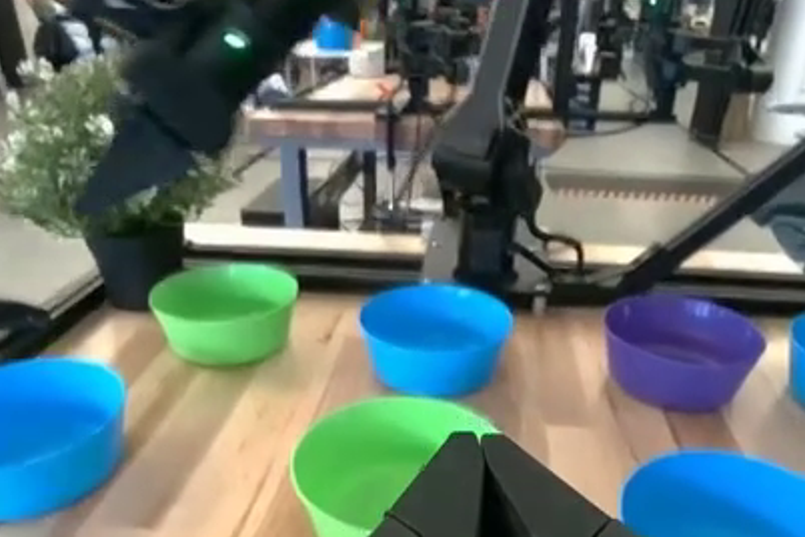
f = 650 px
The blue bowl @ 9,437 sits 41.7 centimetres from the camera.
Between the purple mini bowl @ 685,343 and the green bowl @ 365,451, the one more in the foreground is the green bowl.
In reality, the purple mini bowl @ 685,343 is 11.3 centimetres wide.
